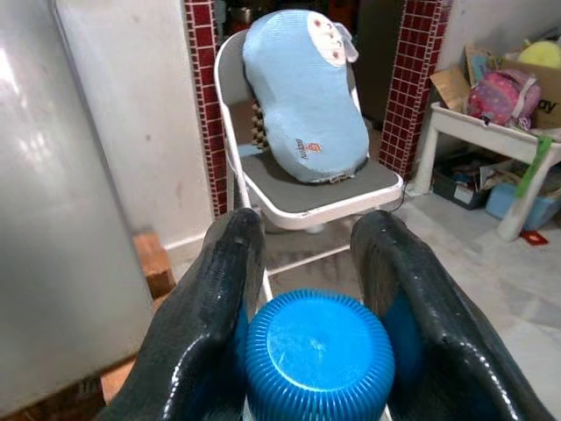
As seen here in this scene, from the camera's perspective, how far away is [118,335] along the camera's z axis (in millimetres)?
720

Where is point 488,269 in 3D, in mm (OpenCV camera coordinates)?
(738, 227, 1258)

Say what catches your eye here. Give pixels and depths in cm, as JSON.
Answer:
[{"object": "blue ribbed cap", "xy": [317, 353], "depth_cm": 6.3}]

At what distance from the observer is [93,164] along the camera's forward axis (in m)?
0.54

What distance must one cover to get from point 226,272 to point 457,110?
1.60 meters

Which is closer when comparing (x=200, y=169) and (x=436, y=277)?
(x=436, y=277)

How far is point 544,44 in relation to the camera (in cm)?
129.5

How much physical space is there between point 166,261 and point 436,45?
1.28 m

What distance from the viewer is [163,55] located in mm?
936

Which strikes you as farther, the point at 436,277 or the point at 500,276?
the point at 500,276

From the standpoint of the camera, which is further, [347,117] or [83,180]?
[347,117]

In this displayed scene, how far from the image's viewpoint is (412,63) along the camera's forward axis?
1465mm

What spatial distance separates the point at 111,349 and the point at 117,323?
6.9 centimetres

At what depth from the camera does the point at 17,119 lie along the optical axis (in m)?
0.46

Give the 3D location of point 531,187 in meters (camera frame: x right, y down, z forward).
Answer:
(0.878, -0.064, 1.241)

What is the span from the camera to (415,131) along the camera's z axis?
1.58 meters

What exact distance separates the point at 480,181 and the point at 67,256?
1.50 m

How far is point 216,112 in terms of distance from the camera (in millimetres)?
1050
